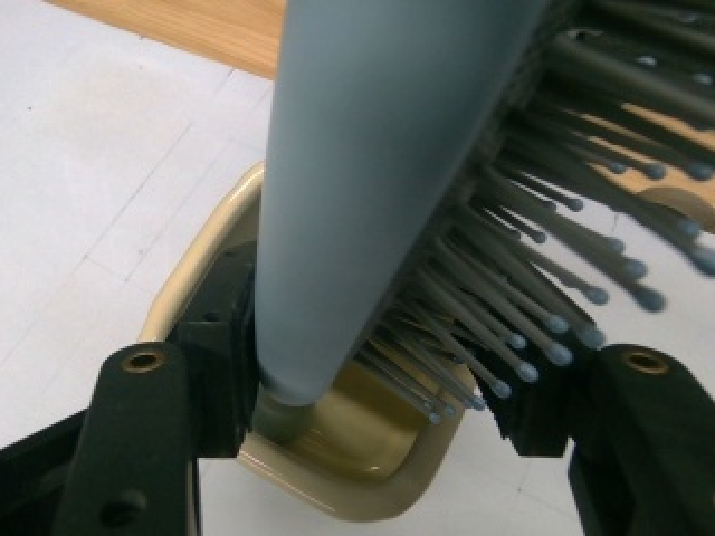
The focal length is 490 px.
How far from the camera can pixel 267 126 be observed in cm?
28.7

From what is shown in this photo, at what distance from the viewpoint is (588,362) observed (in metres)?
0.08

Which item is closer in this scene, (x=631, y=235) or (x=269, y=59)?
(x=631, y=235)

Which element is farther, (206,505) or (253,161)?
(253,161)

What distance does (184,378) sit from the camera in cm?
6.6

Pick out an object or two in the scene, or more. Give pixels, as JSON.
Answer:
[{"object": "brush", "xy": [378, 188]}, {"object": "cup", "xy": [345, 447]}]

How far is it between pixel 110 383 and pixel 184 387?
0.01 meters

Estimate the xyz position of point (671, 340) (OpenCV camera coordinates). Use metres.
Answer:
(0.139, 0.032, 0.223)

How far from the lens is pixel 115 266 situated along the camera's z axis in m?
0.25

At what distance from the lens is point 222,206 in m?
0.14

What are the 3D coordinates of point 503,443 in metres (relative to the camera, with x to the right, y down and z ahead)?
(0.061, 0.074, 0.208)

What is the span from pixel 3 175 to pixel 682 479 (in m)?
0.35

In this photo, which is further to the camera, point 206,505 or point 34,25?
point 34,25

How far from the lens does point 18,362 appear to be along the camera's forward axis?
0.756 feet

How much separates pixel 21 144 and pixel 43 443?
304 millimetres

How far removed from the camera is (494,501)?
198 millimetres

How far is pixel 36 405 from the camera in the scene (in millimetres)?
221
